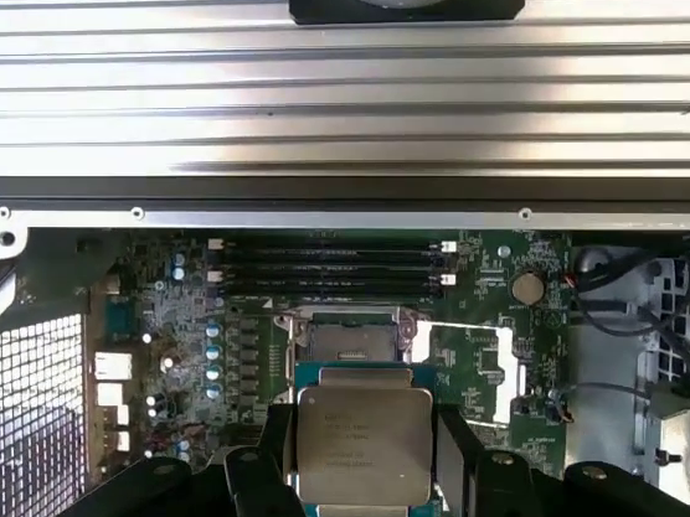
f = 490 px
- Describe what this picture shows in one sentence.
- A black gripper holds a square metal-topped processor chip over a green circuit board in an open computer case, with a ribbed metal surface behind it.
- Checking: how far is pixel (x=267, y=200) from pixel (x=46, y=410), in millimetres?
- Approximately 184 millimetres
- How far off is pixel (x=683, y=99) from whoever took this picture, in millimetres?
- Approximately 345 millimetres
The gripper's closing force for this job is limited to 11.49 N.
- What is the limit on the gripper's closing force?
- 11.49 N
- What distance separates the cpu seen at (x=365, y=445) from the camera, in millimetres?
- Approximately 154 millimetres
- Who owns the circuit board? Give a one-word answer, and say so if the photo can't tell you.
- Unknown
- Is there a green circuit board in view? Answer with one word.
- Yes
